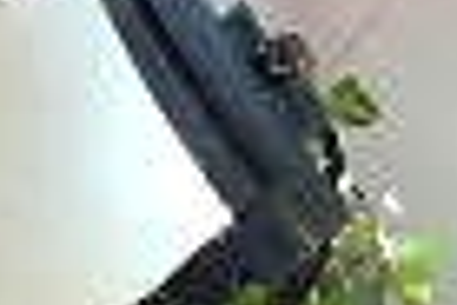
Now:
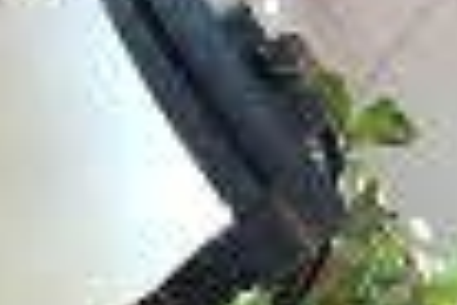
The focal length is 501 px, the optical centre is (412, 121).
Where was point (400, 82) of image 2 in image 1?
[365, 61]
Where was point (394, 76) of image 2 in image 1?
[359, 55]
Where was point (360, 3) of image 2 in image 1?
out of view
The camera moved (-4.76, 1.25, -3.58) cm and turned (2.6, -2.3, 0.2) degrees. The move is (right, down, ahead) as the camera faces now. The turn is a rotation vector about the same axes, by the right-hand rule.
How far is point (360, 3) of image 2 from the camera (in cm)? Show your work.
Match in image 1: out of view, so can't triangulate
Estimated depth ≈ 360.5 cm
